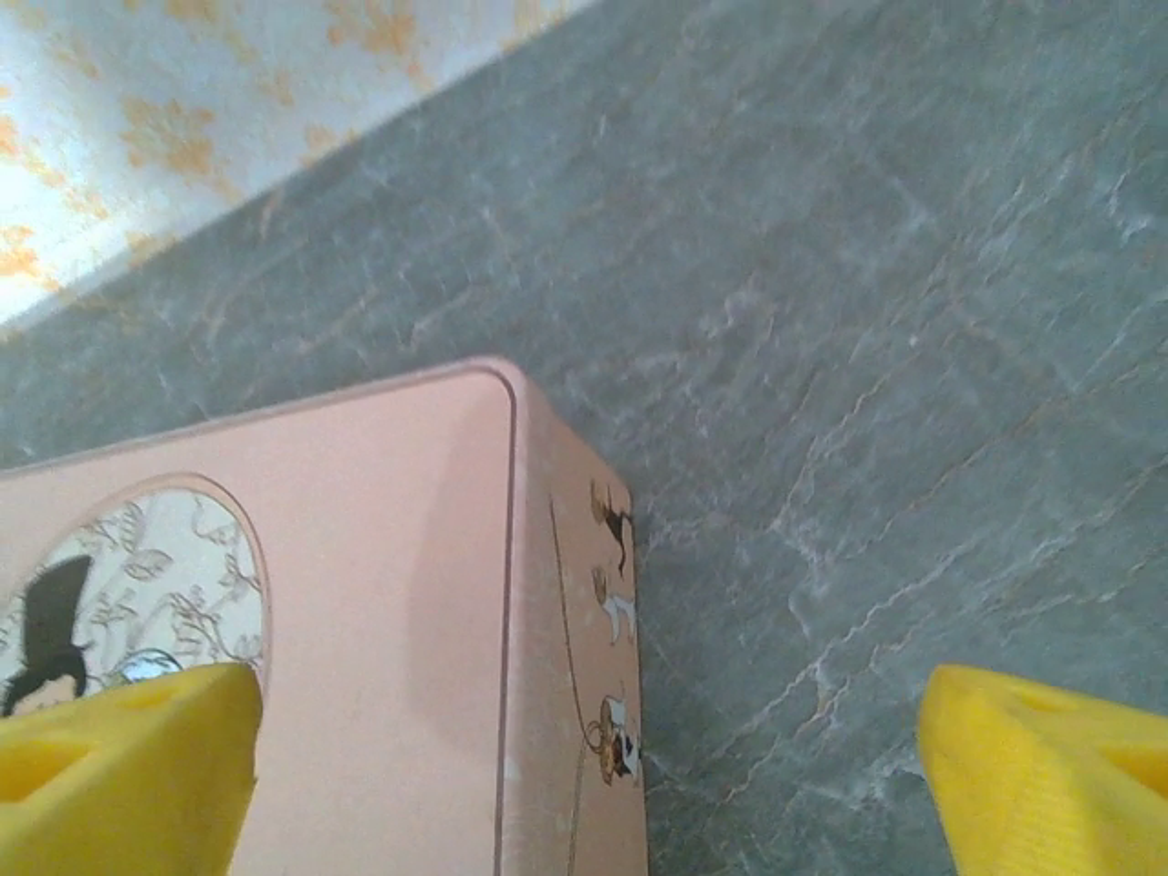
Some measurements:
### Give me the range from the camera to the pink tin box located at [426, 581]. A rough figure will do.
16 cm

